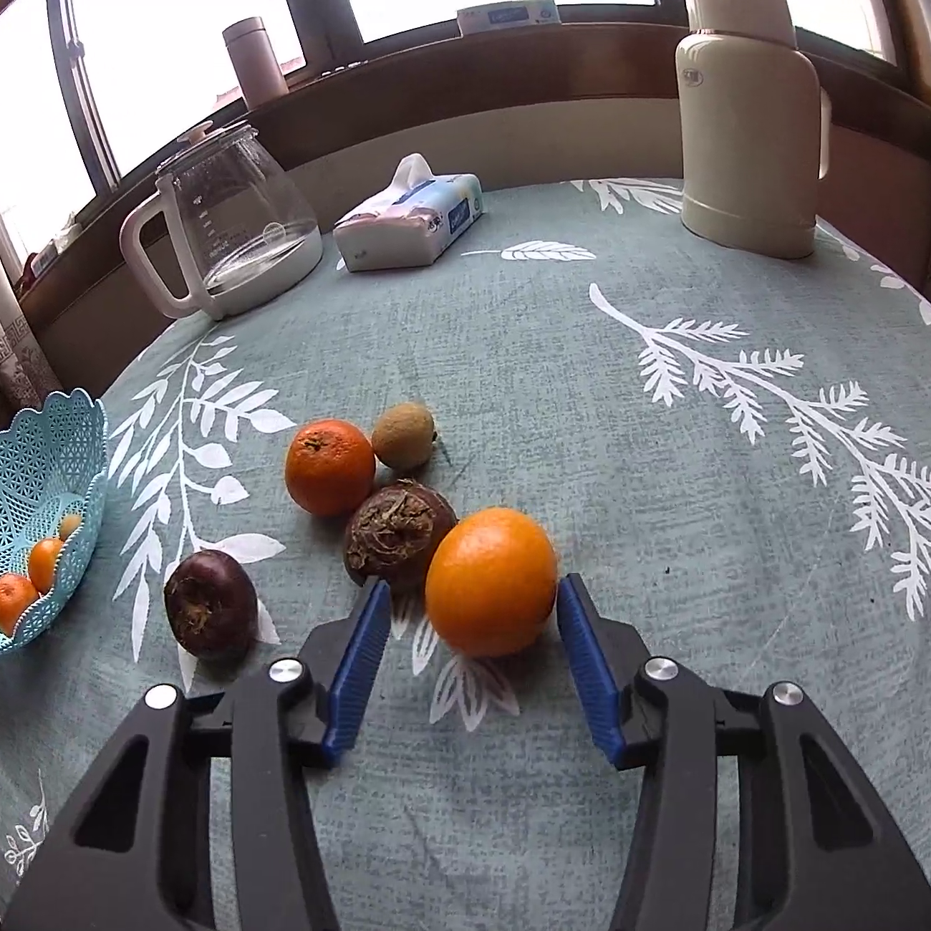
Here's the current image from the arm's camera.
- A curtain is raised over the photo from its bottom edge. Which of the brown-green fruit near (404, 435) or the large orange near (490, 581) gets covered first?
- the large orange
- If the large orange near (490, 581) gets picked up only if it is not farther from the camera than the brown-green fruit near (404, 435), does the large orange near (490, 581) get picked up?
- yes
